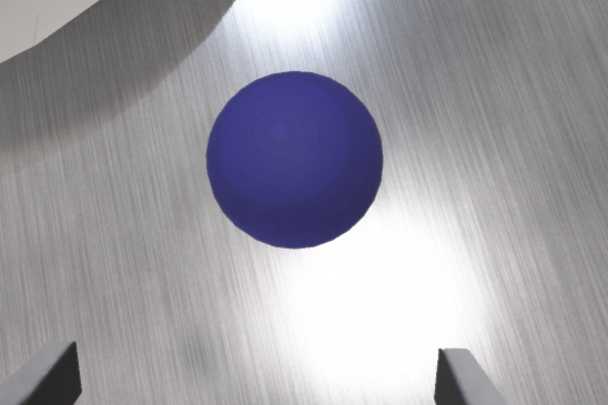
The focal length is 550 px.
- gripper to the ball seen at (x=294, y=160) move?? left right up down fwd back
Reply in plain English.
- Move the gripper 7mm right, 40mm up and 10mm forward.
- By how much should the gripper move forward to bring its tips level with point (x=178, y=159)? Reply in plain English.
- Still 55mm.
- Report the horizontal and vertical correction that brings the gripper in line with point (x=164, y=89). Reply in plain English.
- 32mm left and 50mm up should do it.
- how far left-right is point (x=178, y=159) relative to the hand
Reply in plain English.
- I'd say 27mm left.
- Robot, how far forward along the approach axis is point (x=164, y=89) from your fingertips? Reply in plain English.
- Point (x=164, y=89): 66mm.
